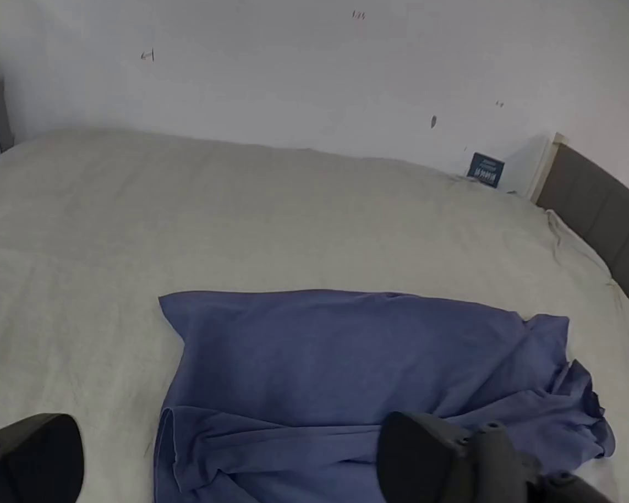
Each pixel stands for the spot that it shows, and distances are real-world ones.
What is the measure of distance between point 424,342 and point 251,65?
899 millimetres

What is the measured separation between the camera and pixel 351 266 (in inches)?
19.19

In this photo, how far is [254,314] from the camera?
35.8 cm

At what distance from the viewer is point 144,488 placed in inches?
6.88

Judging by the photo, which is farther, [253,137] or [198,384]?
[253,137]

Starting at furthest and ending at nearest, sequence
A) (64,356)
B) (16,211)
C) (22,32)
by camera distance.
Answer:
(22,32), (16,211), (64,356)

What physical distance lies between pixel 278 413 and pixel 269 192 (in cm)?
46.8

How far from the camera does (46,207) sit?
16.41 inches

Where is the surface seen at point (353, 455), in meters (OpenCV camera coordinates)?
(0.046, 0.183, 0.249)

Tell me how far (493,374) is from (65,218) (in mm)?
692

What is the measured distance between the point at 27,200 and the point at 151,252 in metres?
0.33

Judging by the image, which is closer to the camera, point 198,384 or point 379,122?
point 198,384

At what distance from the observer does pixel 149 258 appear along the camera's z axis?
0.39 meters

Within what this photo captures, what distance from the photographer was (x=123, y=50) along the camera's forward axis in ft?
2.43

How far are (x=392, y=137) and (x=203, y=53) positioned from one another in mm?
689

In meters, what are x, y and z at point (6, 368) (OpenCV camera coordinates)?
(-0.306, 0.122, 0.192)

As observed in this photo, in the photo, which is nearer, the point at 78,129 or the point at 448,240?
the point at 448,240

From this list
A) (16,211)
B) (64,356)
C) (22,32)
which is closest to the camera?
(64,356)

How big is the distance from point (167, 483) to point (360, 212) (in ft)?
1.92

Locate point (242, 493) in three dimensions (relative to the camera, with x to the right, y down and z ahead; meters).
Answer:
(-0.045, 0.193, 0.195)

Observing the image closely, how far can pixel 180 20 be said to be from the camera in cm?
73.3

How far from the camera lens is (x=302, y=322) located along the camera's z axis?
370mm

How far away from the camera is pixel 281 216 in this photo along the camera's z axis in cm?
56.3
